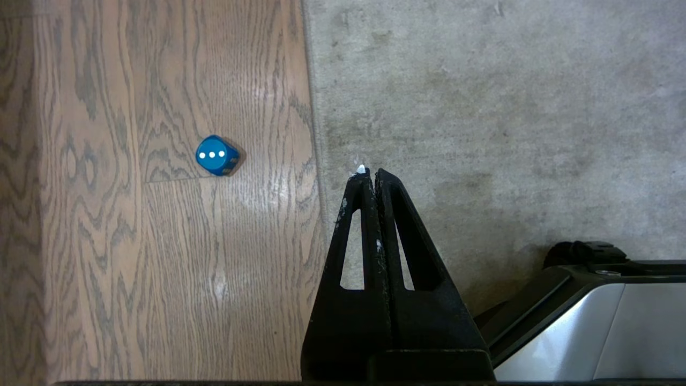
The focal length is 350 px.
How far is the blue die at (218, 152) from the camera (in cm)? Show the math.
Actual size ≈ 5.0 cm
Edge pixels: (207, 169), (226, 142)
Size in pixels = √((226 - 207)² + (169 - 142)²) = 33 px
Depth = focal length · actual size / size in pixels = 350 · 5.0 / 33 = 53.0 cm
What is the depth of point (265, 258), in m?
0.570
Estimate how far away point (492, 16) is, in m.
0.556
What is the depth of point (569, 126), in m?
0.557
